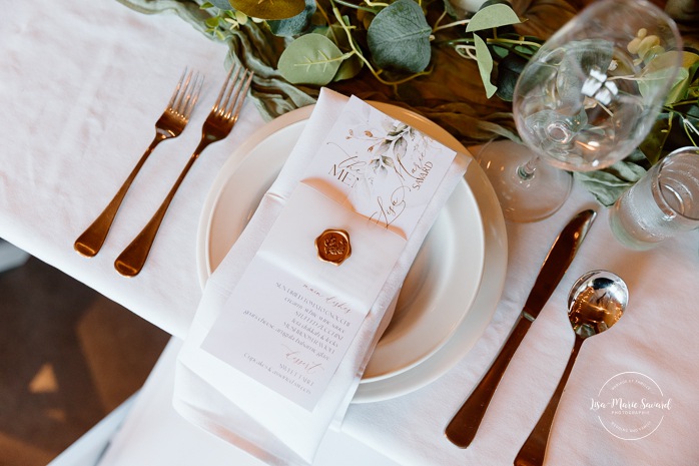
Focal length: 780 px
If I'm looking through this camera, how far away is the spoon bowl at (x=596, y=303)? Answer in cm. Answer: ~67.3 cm
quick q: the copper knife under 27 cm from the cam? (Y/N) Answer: N
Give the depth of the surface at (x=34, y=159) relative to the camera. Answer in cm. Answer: ~71.4 cm
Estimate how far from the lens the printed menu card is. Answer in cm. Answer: ~59.2 cm
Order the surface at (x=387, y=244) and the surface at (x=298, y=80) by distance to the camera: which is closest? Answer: The surface at (x=387, y=244)
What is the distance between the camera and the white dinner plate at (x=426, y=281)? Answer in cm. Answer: ~66.0 cm
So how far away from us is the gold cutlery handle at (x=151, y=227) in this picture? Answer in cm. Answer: ~69.1 cm
